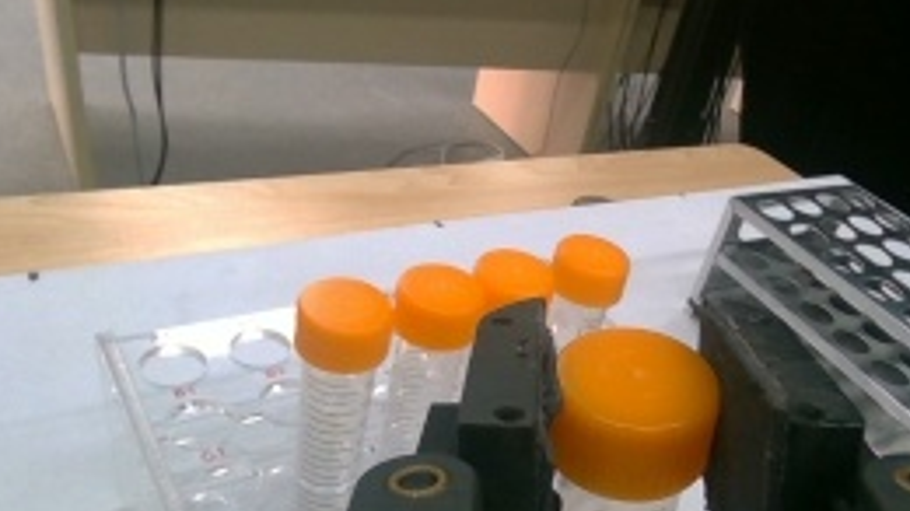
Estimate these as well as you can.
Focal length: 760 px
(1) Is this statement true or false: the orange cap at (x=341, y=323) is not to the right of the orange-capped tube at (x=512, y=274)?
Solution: true
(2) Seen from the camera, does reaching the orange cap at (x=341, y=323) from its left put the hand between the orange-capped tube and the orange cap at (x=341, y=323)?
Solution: no
